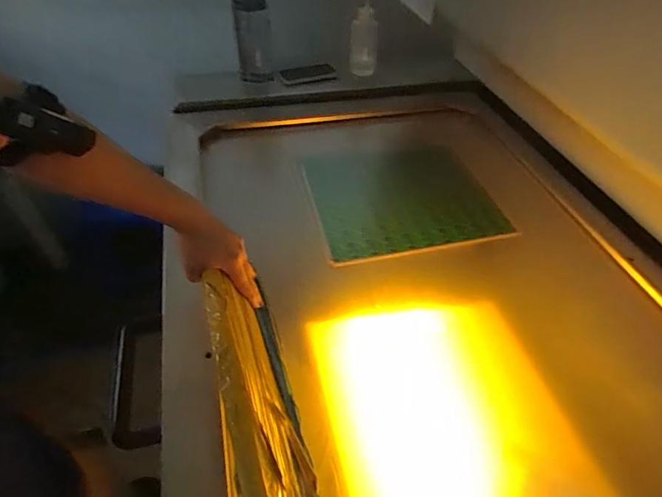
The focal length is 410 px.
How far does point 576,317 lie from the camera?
849 mm

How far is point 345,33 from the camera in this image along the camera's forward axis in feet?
3.776

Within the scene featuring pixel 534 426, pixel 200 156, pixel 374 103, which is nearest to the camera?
pixel 534 426

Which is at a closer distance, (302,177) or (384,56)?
(302,177)

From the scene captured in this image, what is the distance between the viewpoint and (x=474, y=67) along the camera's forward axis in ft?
4.170

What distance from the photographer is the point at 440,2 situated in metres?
1.133

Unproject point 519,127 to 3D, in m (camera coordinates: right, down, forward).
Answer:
(0.519, -0.332, 1.095)

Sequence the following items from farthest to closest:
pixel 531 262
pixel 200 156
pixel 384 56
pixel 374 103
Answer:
pixel 384 56, pixel 374 103, pixel 200 156, pixel 531 262

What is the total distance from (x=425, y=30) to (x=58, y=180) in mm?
1116

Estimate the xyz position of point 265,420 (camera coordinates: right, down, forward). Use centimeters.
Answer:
(-7.4, 19.8, 48.5)

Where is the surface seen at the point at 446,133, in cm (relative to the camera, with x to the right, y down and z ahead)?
(32.6, -32.2, 113.5)

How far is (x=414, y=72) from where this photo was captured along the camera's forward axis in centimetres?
139.0

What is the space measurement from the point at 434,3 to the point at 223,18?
62.3 centimetres

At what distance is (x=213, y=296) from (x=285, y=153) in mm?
549

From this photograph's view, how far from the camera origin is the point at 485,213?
34.13 inches

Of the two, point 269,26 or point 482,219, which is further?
point 269,26

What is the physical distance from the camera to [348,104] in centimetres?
113.7

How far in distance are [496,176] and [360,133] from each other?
1.256 feet

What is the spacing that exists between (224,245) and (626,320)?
77.2cm

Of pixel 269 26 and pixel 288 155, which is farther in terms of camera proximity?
pixel 269 26

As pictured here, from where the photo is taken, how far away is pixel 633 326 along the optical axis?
0.766 m

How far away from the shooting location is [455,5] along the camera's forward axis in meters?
1.113

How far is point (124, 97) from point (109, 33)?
18.7cm
